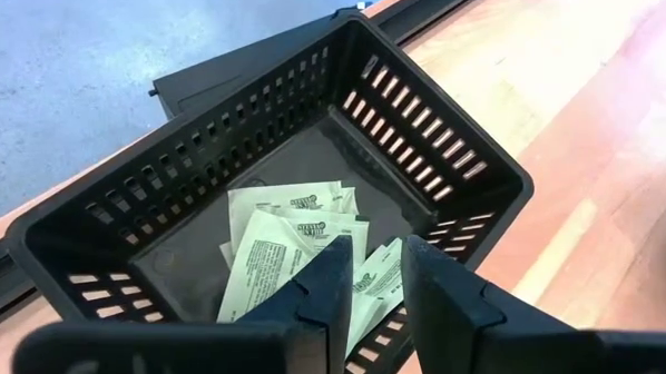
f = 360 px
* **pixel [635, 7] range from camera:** 31.0 cm
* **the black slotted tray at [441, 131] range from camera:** 16.7 cm
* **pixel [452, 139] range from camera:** 16.5 cm
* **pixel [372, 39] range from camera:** 16.3 cm
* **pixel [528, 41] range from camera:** 26.4 cm
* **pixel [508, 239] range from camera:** 20.4 cm
